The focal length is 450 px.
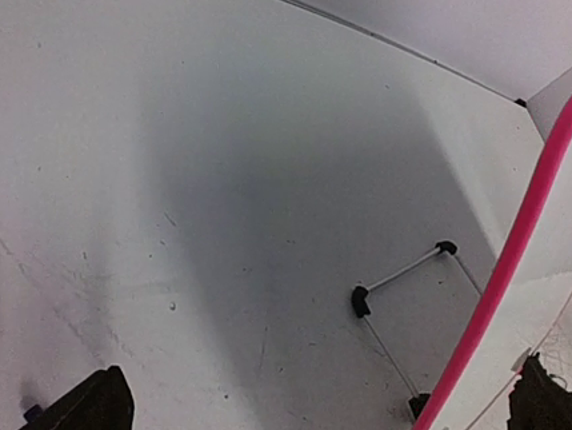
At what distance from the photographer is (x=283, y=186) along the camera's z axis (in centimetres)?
37.6

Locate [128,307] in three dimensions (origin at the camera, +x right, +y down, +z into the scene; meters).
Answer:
(-0.096, 0.057, 0.263)

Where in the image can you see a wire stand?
[408, 297]

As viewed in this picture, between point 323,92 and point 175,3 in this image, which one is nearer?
point 175,3

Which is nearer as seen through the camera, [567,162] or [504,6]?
[567,162]

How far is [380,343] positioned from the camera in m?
0.35

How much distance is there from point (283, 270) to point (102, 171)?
0.488 ft

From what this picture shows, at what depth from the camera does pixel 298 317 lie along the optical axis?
32.6cm

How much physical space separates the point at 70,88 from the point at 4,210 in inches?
4.36

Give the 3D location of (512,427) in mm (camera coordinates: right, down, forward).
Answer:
(51, 51, 89)

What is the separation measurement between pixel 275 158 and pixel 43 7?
24.4 centimetres

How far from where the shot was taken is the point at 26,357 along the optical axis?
0.22 metres

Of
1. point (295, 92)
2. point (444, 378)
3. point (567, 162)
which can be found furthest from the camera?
point (295, 92)

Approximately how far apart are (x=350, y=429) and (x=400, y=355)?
83 millimetres

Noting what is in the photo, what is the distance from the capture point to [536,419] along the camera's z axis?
0.08 m

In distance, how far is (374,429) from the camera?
1.018ft

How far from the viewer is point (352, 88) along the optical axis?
503 millimetres

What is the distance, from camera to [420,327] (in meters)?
0.38
